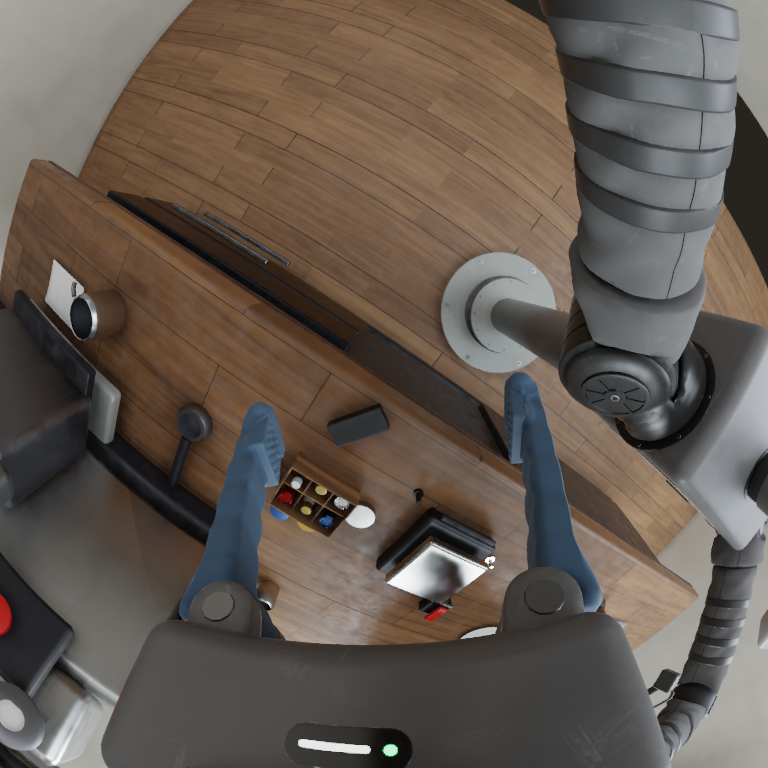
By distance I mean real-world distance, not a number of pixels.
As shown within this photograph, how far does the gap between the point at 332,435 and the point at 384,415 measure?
10.6 centimetres

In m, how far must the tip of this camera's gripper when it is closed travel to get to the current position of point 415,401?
0.535

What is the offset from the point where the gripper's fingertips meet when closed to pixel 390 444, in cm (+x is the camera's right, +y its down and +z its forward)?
(1.0, 10.3, 47.4)

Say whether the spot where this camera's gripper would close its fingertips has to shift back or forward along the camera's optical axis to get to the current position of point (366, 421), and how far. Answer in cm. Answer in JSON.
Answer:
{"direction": "forward", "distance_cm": 43.4}

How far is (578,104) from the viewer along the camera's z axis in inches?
3.79

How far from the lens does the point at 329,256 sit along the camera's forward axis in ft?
4.563

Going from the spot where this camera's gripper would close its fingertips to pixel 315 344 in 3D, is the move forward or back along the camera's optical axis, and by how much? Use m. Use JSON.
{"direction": "forward", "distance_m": 0.450}

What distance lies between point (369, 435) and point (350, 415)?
5.1 centimetres

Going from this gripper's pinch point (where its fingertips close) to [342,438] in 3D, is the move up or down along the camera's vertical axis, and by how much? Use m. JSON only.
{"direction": "down", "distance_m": 0.087}

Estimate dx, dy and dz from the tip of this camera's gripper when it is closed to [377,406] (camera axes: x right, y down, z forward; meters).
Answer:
(-0.015, 0.025, 0.430)

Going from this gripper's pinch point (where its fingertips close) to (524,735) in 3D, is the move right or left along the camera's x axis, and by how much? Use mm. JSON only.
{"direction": "right", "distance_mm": 17}

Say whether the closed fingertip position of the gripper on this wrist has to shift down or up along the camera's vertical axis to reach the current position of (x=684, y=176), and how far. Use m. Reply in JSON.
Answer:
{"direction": "up", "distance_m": 0.106}

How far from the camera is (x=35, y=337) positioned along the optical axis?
0.502 meters

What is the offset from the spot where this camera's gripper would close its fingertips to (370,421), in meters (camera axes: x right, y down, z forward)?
(-0.028, 0.053, 0.433)

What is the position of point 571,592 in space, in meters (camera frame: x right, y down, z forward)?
(0.041, 0.045, 0.055)

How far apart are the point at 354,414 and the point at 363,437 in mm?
47

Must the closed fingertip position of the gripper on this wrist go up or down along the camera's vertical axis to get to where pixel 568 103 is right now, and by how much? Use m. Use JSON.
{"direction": "up", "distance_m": 0.155}

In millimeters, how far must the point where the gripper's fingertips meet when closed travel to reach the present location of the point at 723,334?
336

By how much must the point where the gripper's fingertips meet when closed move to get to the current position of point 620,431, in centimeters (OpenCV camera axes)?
(25.3, 3.5, 12.1)

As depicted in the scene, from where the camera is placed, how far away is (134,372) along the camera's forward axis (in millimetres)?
640
